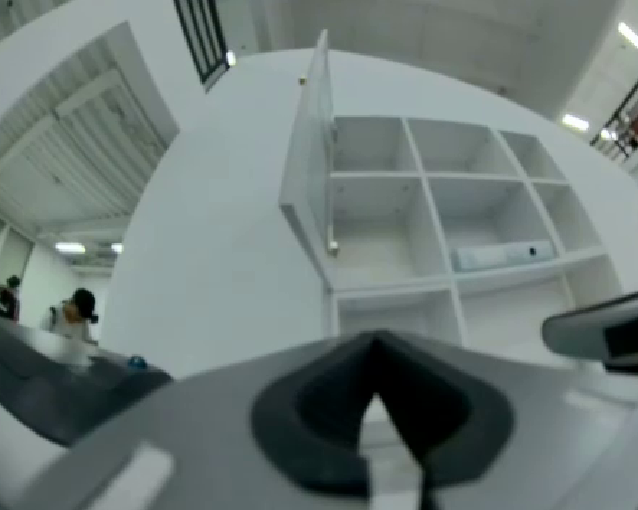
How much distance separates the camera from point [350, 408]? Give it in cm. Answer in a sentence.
Measured from the camera, point [350, 408] is 9.7 cm away.
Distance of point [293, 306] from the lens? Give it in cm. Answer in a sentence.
Point [293, 306] sits 70.4 cm from the camera.
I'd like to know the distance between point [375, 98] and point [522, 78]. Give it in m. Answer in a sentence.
The actual distance between point [375, 98] and point [522, 78] is close to 5.561 m.
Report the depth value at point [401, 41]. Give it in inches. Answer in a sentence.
Point [401, 41] has a depth from the camera of 113.3 in.
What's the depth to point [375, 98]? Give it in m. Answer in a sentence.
Along the camera's viewing axis, point [375, 98] is 1.135 m out.
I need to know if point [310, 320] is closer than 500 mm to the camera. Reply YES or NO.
NO
